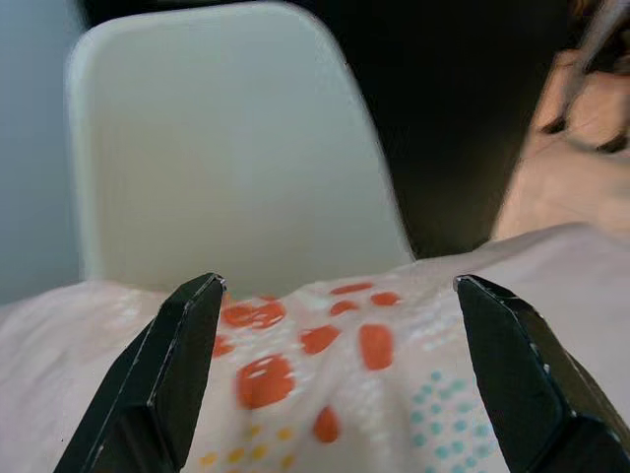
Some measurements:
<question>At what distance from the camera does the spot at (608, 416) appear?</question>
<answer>Somewhere near 7 cm.</answer>
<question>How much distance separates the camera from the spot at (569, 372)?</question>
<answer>I'd estimate 7 cm.</answer>
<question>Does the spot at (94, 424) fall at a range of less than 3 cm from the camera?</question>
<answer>No.</answer>
